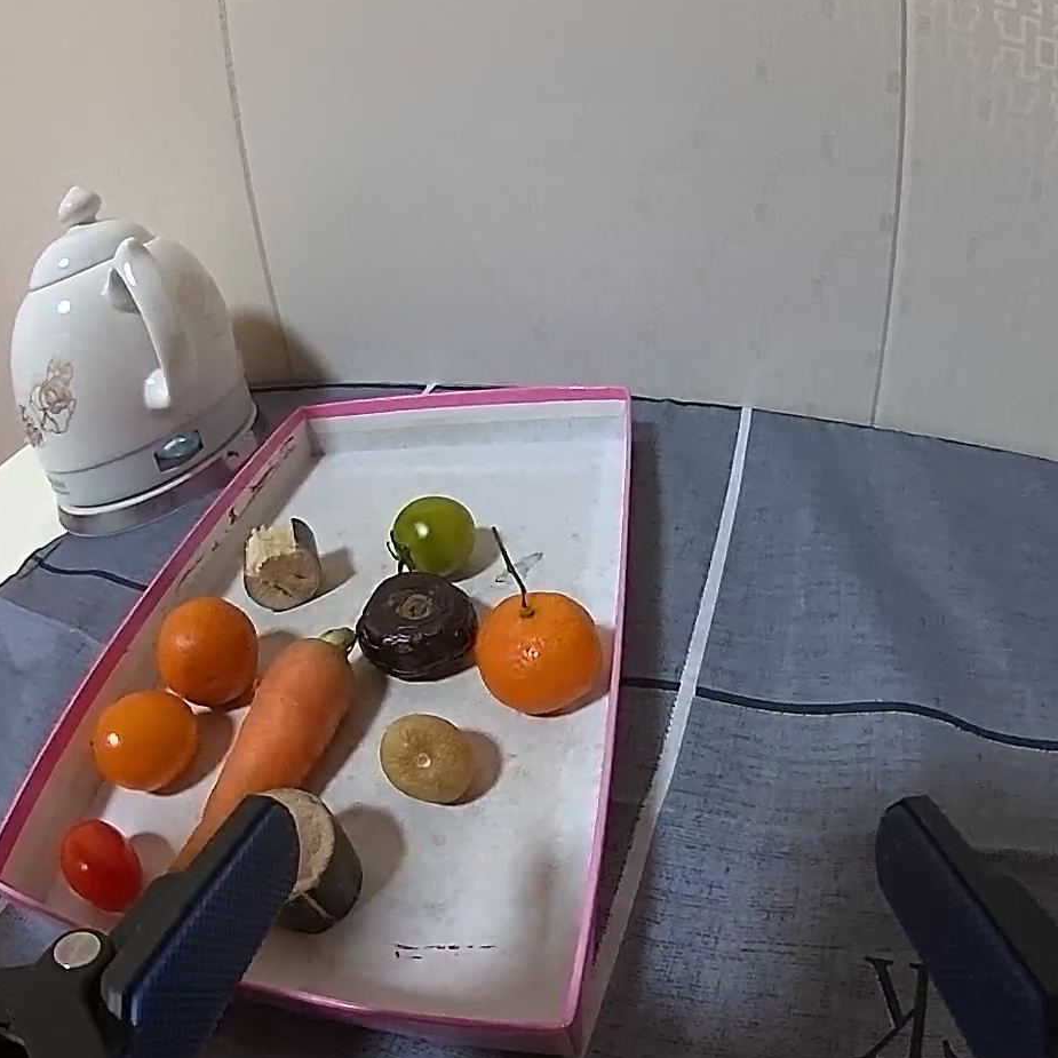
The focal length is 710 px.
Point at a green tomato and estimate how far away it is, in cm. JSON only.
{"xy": [431, 532], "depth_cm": 26.3}
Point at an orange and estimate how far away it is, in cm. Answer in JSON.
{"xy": [203, 646], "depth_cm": 21.4}
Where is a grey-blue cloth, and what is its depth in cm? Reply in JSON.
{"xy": [928, 620], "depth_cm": 24.7}
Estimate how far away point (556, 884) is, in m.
0.18
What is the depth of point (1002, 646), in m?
0.23
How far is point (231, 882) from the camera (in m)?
0.08
